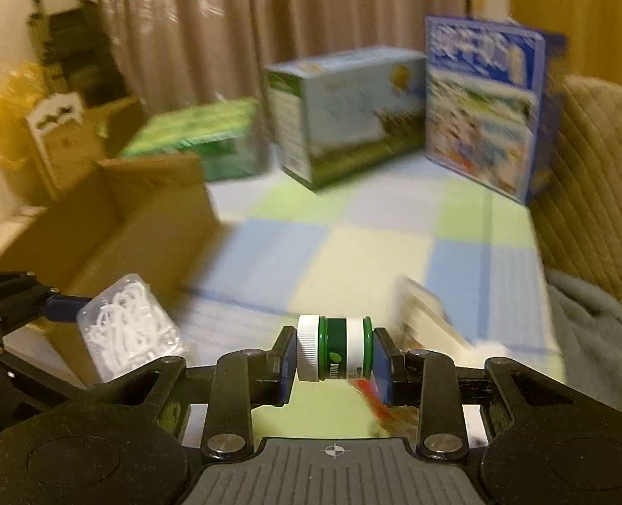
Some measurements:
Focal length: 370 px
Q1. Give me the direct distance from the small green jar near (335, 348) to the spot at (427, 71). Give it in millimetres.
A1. 655

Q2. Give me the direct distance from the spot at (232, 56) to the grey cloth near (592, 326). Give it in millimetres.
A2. 1716

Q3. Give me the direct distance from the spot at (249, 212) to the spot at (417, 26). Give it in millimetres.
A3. 1131

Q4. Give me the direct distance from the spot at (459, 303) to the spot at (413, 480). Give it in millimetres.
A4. 384

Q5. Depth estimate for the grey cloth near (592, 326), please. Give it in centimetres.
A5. 57.2

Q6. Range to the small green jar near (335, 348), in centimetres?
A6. 12.5

